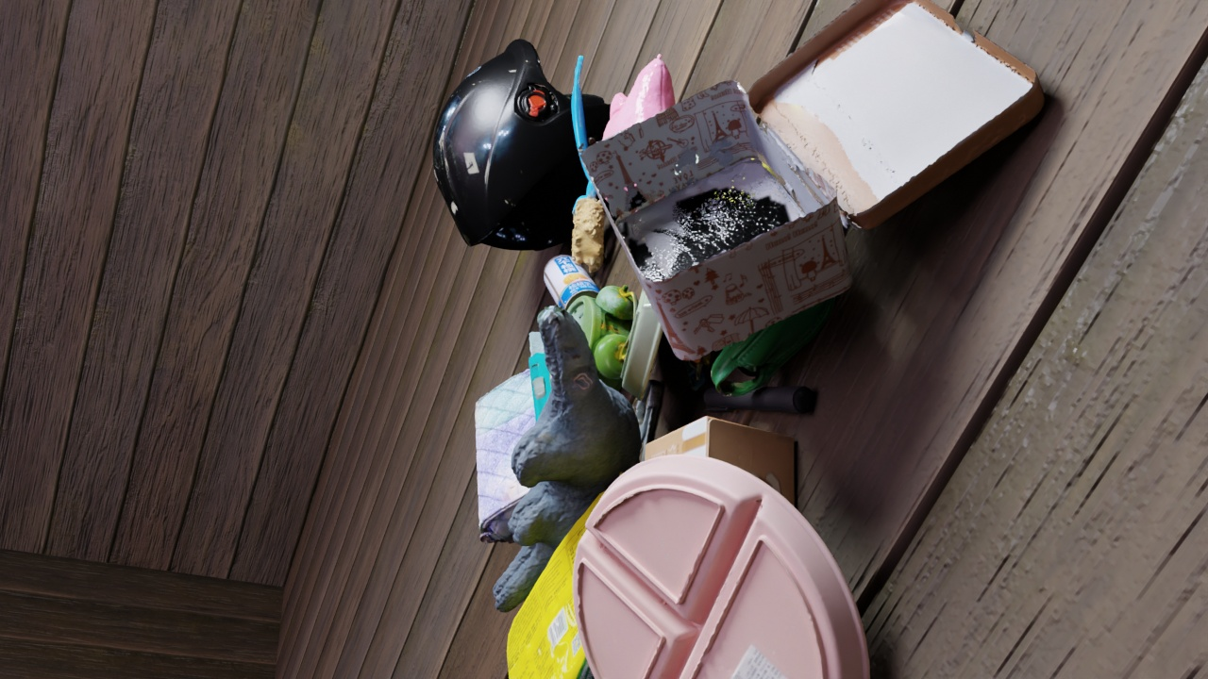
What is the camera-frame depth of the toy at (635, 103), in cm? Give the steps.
Opposite edges: (603, 137), (670, 75)
Real span across the line of sight ≈ 9.9 cm
Span in the image = √((670 − 603)² + (137 − 75)²) = 91 px
Focal length ≈ 870 px
Depth = focal length × real span / span in the image = 870 × 9.9 / 91 = 94.6 cm
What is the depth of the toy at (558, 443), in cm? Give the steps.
Opposite edges: (564, 311), (510, 611)
Real span across the line of sight ≈ 27.9 cm
Span in the image = √((564 − 510)² + (611 − 311)²) = 305 px
Depth = focal length × real span / span in the image = 870 × 27.9 / 305 = 79.6 cm
